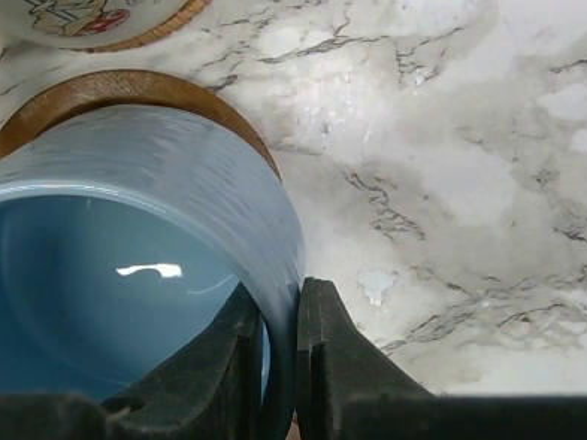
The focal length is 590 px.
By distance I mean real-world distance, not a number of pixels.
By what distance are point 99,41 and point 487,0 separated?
0.140 m

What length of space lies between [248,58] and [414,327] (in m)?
0.124

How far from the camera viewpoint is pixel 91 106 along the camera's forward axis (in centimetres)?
20.2

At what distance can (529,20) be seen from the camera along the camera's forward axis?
0.220 meters

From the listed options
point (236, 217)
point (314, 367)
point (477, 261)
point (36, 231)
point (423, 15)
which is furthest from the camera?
point (477, 261)

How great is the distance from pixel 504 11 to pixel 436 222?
85 mm

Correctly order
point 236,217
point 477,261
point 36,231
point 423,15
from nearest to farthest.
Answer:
point 236,217 < point 36,231 < point 423,15 < point 477,261

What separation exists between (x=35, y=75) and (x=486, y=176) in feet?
0.563

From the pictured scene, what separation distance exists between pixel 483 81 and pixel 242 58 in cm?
9.2

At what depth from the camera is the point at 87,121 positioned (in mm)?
163

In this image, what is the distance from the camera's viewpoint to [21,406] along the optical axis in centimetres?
3.5

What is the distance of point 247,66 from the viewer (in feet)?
0.701

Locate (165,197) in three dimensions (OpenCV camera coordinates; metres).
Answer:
(-0.024, -0.004, 0.113)

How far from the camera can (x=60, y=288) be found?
0.177 meters

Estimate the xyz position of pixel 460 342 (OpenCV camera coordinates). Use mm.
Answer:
(70, 51, 243)

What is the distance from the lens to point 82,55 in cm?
20.7

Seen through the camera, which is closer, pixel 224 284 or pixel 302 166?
pixel 224 284

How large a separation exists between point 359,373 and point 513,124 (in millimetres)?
172

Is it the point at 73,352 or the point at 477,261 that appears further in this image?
the point at 477,261

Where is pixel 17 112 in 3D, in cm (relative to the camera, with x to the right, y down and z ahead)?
(-9.2, -3.6, 19.9)

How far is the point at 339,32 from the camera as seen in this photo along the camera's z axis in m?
0.215

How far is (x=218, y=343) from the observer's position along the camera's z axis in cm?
10.0

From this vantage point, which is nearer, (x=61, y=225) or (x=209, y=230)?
(x=209, y=230)
